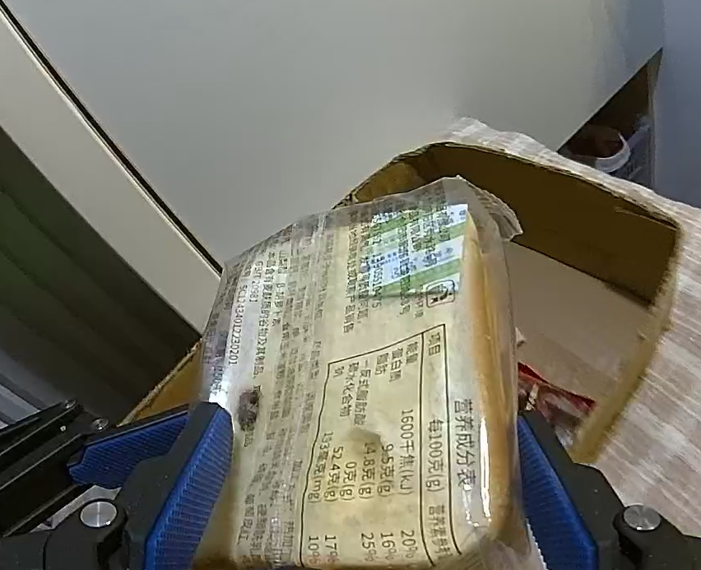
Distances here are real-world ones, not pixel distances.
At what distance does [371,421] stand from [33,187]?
0.38 metres

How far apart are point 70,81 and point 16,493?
0.714ft

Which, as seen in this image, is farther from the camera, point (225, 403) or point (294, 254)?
point (294, 254)

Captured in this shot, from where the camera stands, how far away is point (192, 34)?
0.858ft

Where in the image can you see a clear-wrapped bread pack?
(361, 391)

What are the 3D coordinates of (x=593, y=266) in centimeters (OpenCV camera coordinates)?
(12.8, -1.0, 24.7)

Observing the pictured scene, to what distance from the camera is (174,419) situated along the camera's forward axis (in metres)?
0.14

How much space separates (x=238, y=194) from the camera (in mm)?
332

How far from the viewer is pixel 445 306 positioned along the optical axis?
110mm

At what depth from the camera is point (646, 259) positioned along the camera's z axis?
21.0 centimetres

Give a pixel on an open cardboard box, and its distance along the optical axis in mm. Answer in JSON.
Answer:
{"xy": [600, 252], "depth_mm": 236}

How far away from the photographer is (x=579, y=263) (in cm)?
25.4

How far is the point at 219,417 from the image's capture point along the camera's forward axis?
11.2 centimetres

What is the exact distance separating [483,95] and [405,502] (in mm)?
398

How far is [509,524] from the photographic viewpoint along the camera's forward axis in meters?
0.09

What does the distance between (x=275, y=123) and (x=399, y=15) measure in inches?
4.85

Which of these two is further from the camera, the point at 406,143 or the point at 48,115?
the point at 406,143

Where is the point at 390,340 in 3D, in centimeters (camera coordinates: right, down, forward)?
(0.9, 1.2, 11.3)

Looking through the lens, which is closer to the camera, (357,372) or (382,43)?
(357,372)
